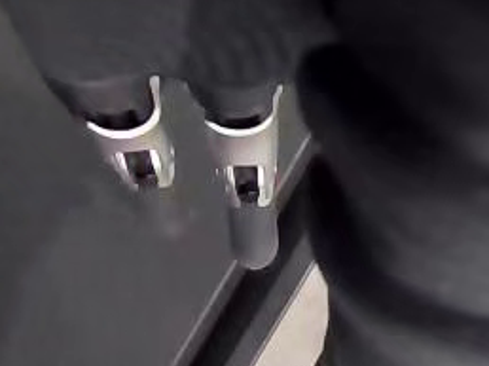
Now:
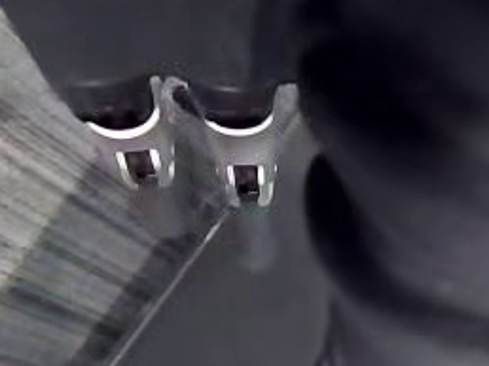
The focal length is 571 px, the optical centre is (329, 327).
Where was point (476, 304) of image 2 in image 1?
on the gripper
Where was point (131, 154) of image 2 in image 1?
on the gripper
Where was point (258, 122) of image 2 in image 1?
on the gripper
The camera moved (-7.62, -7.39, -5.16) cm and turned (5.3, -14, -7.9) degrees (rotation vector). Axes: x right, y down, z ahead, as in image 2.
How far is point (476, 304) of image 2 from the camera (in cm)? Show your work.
In image 1: it moves with the camera, so can't triangulate
Depth ≈ 6.8 cm
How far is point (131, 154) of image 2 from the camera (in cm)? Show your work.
In image 1: it moves with the camera, so can't triangulate
Depth ≈ 12.9 cm
